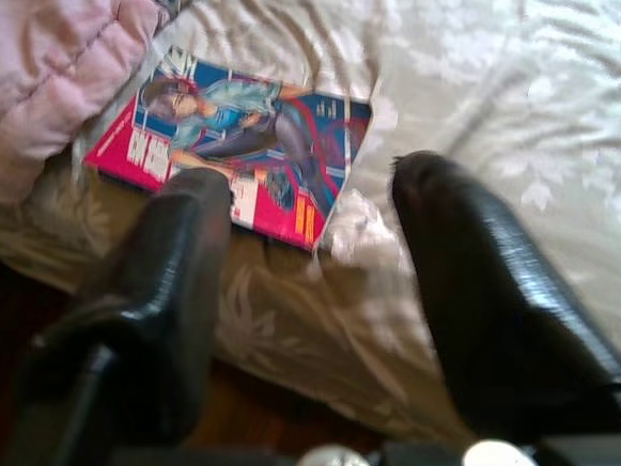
### How far from the point at 103,402 is the magazine at 250,153 in cm? Digits only.
32

### What is the true 3D distance from the point at 185,137 to the point at 365,267 in cm? Digits only.
19

### Is the magazine at 250,153 less than 56 centimetres from the camera?
Yes

### How far back from the lens is the point at 338,119 in cm? Digits only.
38

### how far away is the point at 312,205 from the camera in this shot
[cm] Digits only.
34

### What's the distance to the point at 103,402 from the camera position in cm? Digits only.
6

### Give the 3D distance separating the point at 307,186 and the point at 312,205. [cm] Digits only.
2

